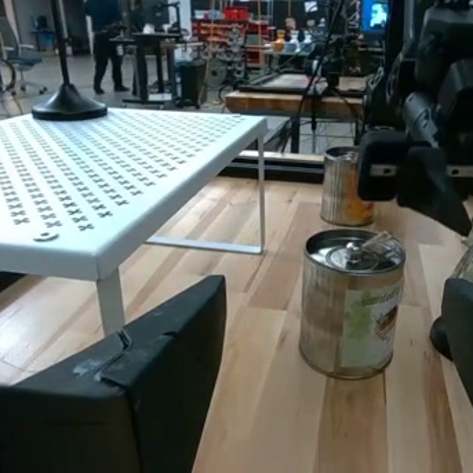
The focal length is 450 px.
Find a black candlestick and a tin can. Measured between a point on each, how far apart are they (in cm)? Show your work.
Black candlestick: at (66, 108), depth ~ 43.0 cm
Tin can: at (352, 286), depth ~ 30.1 cm
Gap across the image ~ 30.4 cm
Depth gap = 43.0 - 30.1 = 12.9 cm
Distance = sqrt(gap across the image**2 + depth gap**2) = sqrt(30.4**2 + 12.9**2) = 33.0 cm
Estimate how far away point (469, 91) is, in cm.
35.2
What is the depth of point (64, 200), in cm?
23.9
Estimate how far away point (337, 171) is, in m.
0.584
